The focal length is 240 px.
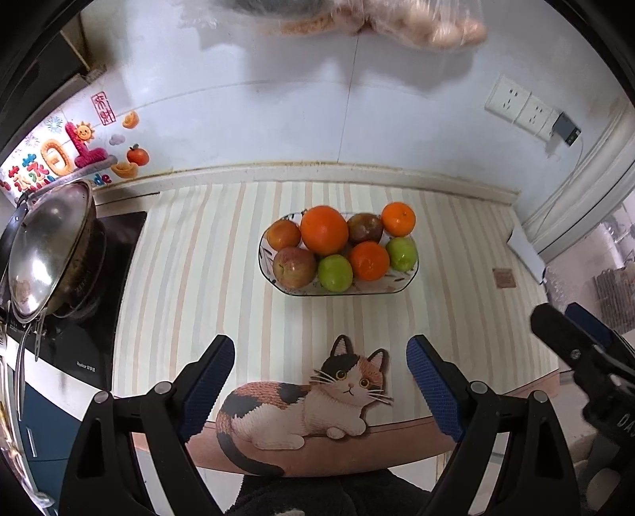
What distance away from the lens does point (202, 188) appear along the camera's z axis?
1.584 ft

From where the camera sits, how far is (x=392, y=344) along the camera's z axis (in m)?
0.37

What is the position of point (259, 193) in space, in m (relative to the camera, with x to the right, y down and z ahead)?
(-0.124, -0.158, 0.482)

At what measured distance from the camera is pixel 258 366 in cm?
34.2

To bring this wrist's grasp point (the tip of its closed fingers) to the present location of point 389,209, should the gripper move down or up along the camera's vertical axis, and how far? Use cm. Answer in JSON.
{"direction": "up", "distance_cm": 13.7}

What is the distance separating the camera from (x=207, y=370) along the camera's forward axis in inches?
3.31

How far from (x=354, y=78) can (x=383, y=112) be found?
8.8cm

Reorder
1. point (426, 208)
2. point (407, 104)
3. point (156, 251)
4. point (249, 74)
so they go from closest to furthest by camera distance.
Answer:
point (249, 74)
point (407, 104)
point (156, 251)
point (426, 208)

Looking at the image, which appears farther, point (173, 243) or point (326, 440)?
point (173, 243)

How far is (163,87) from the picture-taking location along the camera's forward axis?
10.29 inches

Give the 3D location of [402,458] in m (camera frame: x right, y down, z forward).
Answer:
(0.133, 0.301, 0.285)

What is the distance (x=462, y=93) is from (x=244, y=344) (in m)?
0.57

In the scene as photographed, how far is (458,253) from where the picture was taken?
1.489ft

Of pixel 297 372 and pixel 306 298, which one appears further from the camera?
pixel 306 298

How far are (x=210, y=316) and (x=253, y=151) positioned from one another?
0.32 metres

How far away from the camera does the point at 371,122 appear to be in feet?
1.24

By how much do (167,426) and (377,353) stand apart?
0.35 metres

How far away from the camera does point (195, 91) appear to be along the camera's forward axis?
28.7 centimetres

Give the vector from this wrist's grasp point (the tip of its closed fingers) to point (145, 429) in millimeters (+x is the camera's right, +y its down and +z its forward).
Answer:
(-52, 14, -83)

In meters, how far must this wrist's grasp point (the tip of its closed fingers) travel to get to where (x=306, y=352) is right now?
0.25

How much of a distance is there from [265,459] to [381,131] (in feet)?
1.95

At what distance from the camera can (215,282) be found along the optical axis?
0.40 meters

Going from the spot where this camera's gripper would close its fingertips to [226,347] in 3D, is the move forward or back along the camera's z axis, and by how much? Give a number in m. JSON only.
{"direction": "back", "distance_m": 0.026}

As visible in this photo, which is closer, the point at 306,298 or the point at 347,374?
the point at 347,374

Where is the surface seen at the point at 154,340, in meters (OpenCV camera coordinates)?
(-0.284, 0.123, 0.340)

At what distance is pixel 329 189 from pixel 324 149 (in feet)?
0.29

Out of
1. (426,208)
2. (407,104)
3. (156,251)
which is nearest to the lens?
(407,104)
